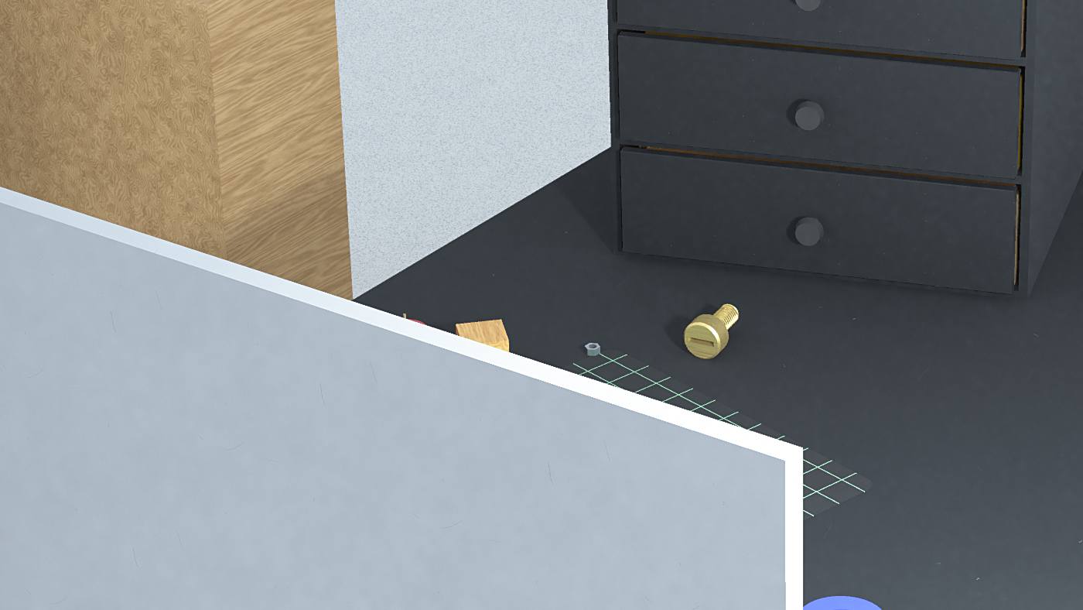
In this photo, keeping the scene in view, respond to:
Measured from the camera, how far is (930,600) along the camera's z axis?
3051 mm

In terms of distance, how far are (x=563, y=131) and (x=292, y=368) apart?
3220 millimetres

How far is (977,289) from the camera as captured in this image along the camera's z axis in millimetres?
3525

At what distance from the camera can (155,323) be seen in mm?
2719

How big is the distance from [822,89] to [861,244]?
0.162m

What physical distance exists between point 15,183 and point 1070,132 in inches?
57.77

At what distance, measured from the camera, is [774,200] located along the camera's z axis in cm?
354.8

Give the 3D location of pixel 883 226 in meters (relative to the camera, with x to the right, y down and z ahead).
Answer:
(0.325, -0.075, 3.525)

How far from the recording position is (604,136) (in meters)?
5.820

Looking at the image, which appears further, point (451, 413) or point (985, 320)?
point (985, 320)

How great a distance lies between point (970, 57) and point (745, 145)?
238mm

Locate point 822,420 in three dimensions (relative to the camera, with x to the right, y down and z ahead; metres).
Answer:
(0.253, 0.104, 3.329)

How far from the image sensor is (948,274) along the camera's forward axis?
3527 mm

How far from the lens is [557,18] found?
6.256 metres

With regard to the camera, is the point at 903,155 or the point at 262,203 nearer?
the point at 903,155

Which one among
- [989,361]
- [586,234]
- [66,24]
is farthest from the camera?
[66,24]

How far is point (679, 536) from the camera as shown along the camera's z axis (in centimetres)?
247.3

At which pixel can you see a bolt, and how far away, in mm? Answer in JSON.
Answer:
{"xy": [710, 332], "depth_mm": 3422}
